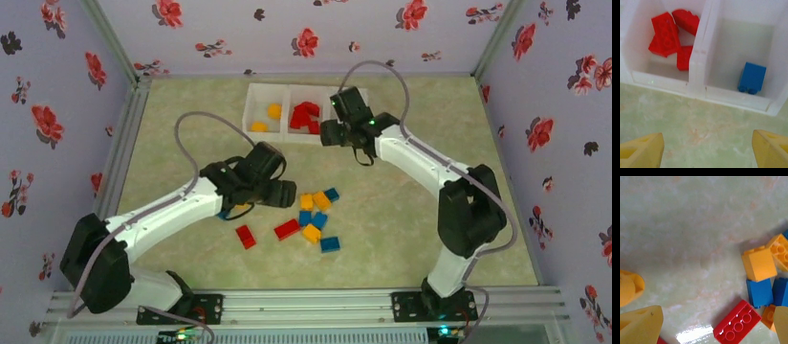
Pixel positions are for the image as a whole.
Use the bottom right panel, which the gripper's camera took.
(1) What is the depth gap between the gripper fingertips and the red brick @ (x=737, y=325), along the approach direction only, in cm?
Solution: Estimated 5.5 centimeters.
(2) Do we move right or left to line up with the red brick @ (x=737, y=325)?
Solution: The red brick @ (x=737, y=325)? right.
